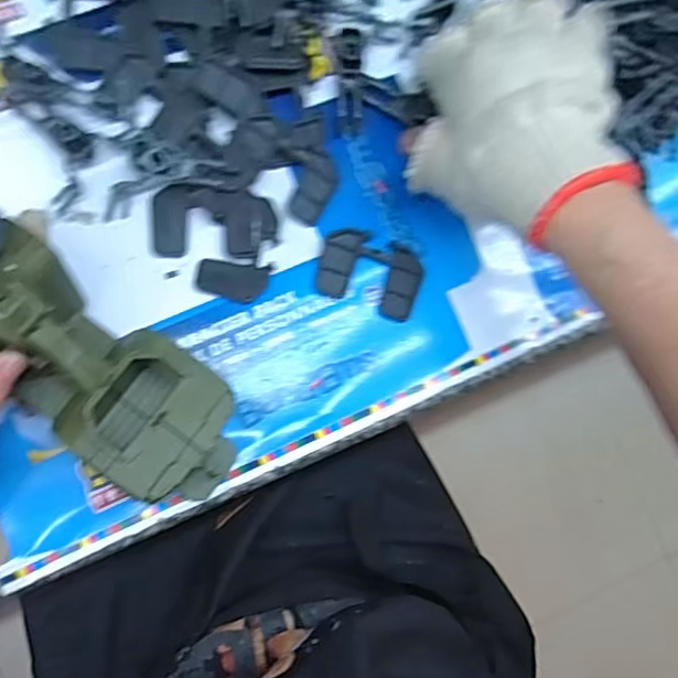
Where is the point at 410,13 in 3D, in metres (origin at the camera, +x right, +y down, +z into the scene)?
(0.042, -0.199, 0.467)

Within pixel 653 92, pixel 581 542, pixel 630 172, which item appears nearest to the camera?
pixel 630 172

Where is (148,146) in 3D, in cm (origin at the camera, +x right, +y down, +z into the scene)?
(-11.4, -10.6, 38.9)

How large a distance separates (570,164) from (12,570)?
37.6 centimetres

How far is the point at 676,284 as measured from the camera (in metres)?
0.333

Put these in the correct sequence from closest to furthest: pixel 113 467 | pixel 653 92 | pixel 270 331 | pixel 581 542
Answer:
1. pixel 113 467
2. pixel 270 331
3. pixel 653 92
4. pixel 581 542

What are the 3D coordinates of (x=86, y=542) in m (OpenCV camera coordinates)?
(-0.152, 0.123, 0.345)

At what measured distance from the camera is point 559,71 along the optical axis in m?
0.381

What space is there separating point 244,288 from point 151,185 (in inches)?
3.23

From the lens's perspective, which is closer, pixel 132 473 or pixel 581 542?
pixel 132 473

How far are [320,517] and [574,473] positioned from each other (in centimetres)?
77.6

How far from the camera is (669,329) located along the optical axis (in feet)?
1.097

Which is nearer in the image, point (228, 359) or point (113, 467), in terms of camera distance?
point (113, 467)

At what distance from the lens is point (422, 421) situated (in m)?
1.288

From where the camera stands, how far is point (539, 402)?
116.1cm

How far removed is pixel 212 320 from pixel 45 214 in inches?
4.62

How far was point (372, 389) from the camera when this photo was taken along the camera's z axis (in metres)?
0.412

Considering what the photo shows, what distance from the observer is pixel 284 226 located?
1.380 ft

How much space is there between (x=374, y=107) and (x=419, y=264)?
0.106 m

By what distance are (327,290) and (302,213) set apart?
53mm

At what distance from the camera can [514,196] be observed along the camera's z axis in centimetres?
36.3

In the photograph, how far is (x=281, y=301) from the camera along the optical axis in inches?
16.05

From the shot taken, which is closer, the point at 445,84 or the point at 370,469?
the point at 445,84
